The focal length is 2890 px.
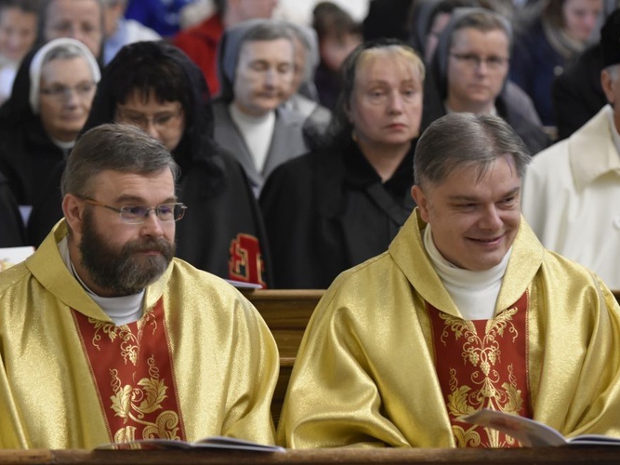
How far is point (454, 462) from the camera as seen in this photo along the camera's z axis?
7719 mm

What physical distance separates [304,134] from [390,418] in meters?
5.41

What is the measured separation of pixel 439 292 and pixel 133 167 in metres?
1.07

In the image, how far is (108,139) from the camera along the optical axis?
920 cm

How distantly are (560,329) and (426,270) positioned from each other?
0.47 m

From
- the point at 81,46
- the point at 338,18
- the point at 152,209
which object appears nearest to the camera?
the point at 152,209

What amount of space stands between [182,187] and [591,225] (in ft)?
6.10

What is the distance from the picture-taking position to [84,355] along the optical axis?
9148 millimetres

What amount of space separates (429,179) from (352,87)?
444 centimetres

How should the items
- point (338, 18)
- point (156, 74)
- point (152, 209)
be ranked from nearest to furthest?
point (152, 209) < point (156, 74) < point (338, 18)

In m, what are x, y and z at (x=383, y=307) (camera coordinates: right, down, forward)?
(0.24, 0.24, 9.30)

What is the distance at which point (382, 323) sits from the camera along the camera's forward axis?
9235mm

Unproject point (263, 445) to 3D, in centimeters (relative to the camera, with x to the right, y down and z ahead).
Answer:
(-12, 57, 775)

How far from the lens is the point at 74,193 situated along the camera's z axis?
9.23 meters

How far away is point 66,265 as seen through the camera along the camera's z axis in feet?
30.8

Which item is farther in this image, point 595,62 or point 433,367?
point 595,62

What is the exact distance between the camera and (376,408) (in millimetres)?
8938

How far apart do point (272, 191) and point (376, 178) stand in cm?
74

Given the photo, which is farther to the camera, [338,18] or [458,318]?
[338,18]

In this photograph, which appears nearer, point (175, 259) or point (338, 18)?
point (175, 259)

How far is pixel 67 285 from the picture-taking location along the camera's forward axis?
9.26 metres

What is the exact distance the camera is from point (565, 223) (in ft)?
43.0

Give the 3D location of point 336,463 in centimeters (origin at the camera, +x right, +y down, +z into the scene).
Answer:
(7, 62, 775)
